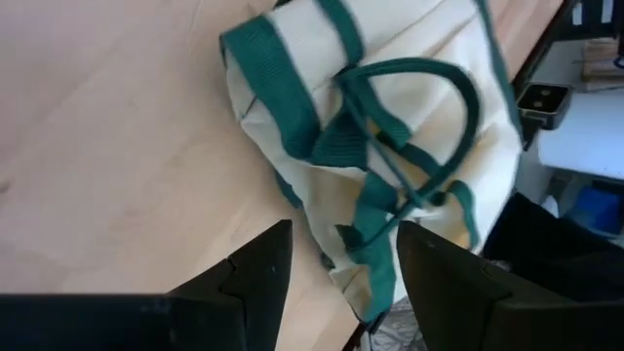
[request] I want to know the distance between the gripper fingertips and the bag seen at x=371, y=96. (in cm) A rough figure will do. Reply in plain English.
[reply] Measured at the fingertips, my distance to the bag is 7 centimetres.
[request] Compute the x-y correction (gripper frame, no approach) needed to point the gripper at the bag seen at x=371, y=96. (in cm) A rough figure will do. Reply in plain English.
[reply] In the gripper's frame, pointing the fingers straight at the bag seen at x=371, y=96 calls for a shift of 2 centimetres right and 4 centimetres up.
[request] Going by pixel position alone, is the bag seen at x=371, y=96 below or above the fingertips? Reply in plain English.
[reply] In the picture, the bag seen at x=371, y=96 is above the fingertips.
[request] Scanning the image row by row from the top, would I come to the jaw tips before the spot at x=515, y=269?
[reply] Yes.
